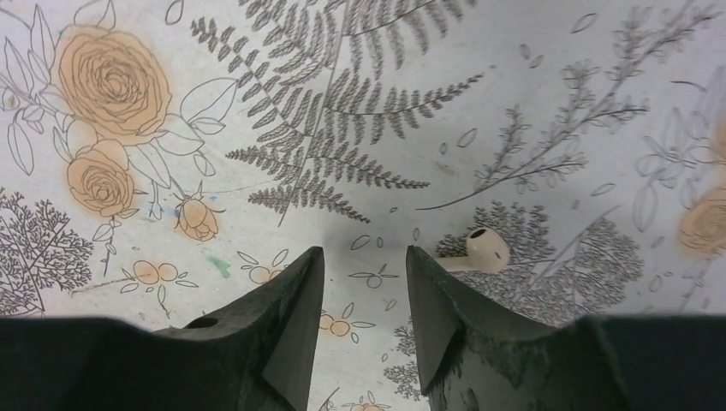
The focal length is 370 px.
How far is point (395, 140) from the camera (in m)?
0.138
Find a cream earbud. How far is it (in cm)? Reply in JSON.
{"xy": [487, 248], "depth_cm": 15.2}
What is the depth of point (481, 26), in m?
0.121
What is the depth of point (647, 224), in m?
0.151
